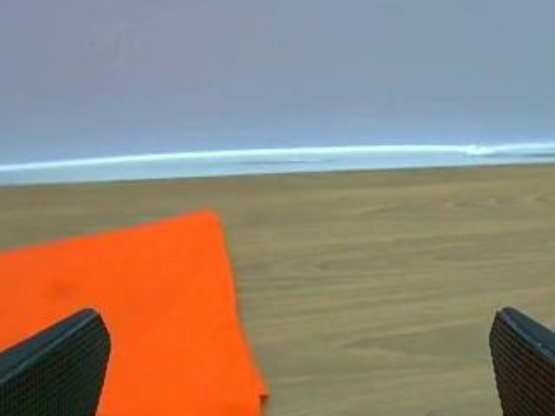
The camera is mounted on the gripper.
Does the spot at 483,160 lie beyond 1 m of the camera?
No.
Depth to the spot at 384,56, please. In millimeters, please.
Approx. 701 mm.
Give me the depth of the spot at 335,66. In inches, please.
Approx. 28 in.
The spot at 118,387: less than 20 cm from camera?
No.
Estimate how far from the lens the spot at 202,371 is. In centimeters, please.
Approx. 52 cm.
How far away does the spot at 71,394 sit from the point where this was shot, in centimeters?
Approx. 13 cm.
